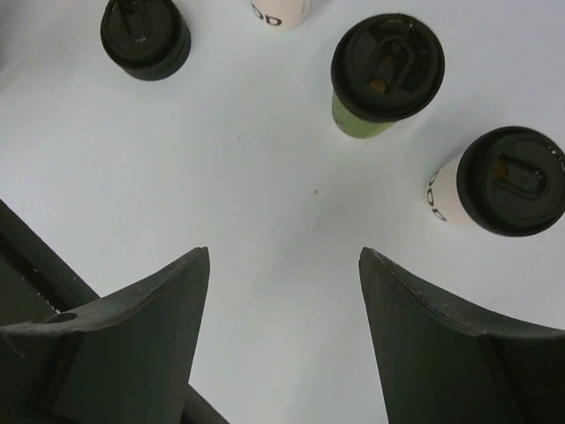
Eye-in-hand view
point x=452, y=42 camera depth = 389 mm
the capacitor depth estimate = capacitor not visible
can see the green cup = yes
